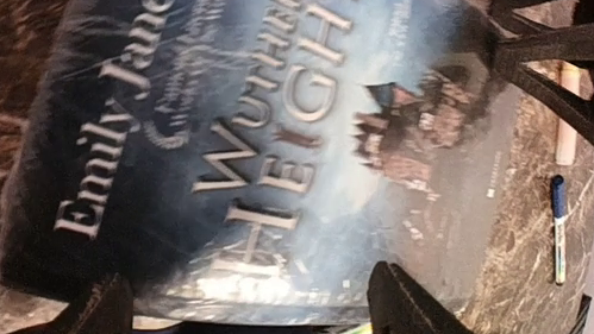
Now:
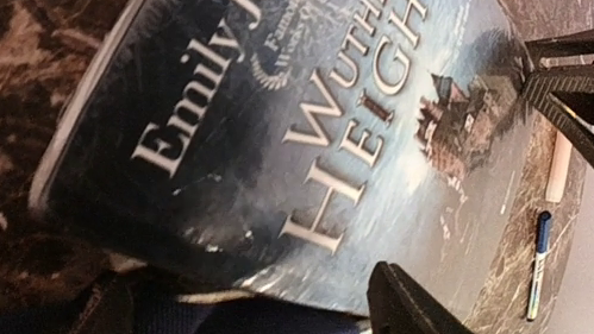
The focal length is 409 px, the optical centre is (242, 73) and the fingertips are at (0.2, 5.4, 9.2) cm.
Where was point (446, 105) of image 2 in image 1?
[391, 112]
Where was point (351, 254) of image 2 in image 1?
[297, 276]
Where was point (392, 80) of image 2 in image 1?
[313, 106]
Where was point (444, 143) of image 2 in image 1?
[395, 150]
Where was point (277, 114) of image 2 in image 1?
[182, 170]
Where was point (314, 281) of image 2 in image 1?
[261, 305]
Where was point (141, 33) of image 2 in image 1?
[40, 127]
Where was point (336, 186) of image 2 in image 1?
[263, 219]
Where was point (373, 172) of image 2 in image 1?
[305, 199]
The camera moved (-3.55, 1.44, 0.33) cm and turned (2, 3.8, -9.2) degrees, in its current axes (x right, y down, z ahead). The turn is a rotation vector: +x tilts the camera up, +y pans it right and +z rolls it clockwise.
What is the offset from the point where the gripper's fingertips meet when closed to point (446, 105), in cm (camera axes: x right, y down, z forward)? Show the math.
In image 1: (391, 112)
Lens distortion: too large to triangulate
Depth by eye ≈ 14.0 cm
Right of the camera ≈ 7.7 cm
Down from the camera ≈ 1.2 cm
From the fingertips = (right, down, depth) − fingertips = (7.7, 1.2, 14.0) − (0.2, 5.4, 9.2) = (7.5, -4.2, 4.8) cm
Would closing now pinch that exact spot? no
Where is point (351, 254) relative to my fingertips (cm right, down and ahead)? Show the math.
In image 1: (297, 276)
Lens distortion: too large to triangulate
Depth by eye ≈ 11.6 cm
Right of the camera ≈ 3.4 cm
Down from the camera ≈ 5.7 cm
From the fingertips = (right, down, depth) − fingertips = (3.4, 5.7, 11.6) − (0.2, 5.4, 9.2) = (3.2, 0.3, 2.4) cm
Would closing now pinch that exact spot? no
